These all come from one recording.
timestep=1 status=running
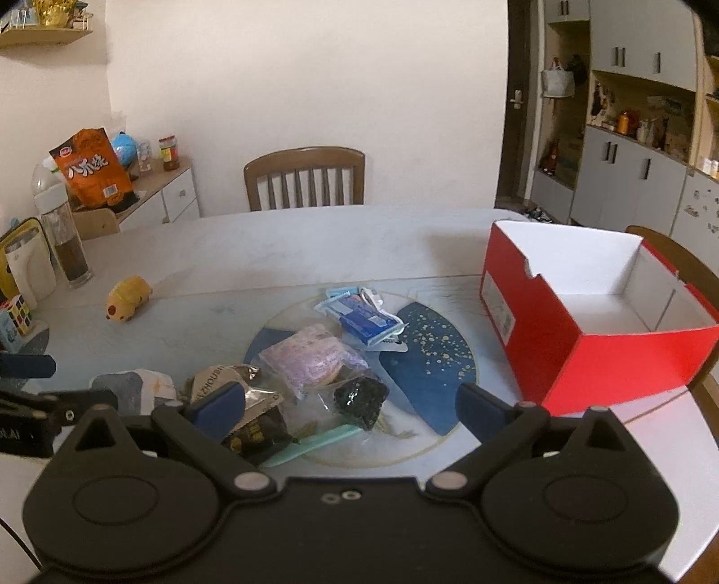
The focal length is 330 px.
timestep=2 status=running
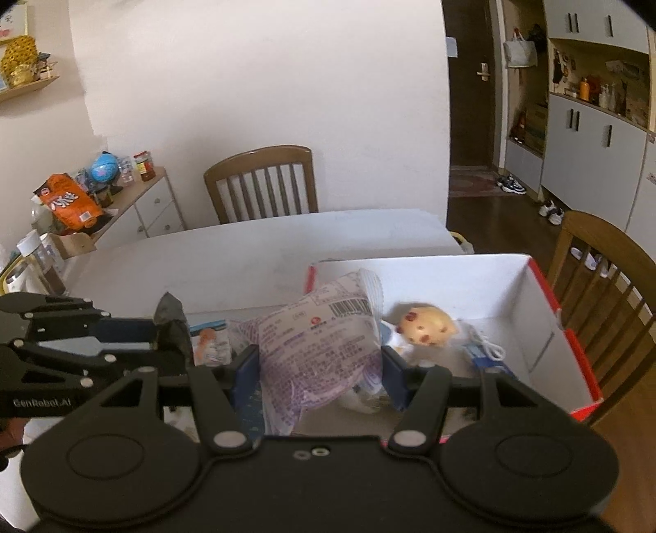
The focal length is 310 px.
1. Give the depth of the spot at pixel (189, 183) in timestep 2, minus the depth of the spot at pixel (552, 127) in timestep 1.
-1011 mm
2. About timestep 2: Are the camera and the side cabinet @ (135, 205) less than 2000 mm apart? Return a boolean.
True
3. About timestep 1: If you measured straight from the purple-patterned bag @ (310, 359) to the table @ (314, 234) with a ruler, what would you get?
Approx. 327 mm
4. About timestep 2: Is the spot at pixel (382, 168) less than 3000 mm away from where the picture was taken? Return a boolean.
True
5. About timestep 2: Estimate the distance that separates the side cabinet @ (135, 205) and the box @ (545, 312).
Approx. 1193 mm
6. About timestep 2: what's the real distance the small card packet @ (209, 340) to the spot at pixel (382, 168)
Approx. 1032 mm
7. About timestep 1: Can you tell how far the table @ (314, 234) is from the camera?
Approx. 548 mm
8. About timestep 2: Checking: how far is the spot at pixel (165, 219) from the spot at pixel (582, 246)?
Approx. 2408 mm
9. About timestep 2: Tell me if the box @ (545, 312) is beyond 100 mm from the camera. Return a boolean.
True
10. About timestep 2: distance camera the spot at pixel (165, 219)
Approx. 1164 mm
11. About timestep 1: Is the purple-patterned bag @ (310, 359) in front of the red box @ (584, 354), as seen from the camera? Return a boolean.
False
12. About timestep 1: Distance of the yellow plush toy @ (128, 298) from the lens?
Approx. 360 mm
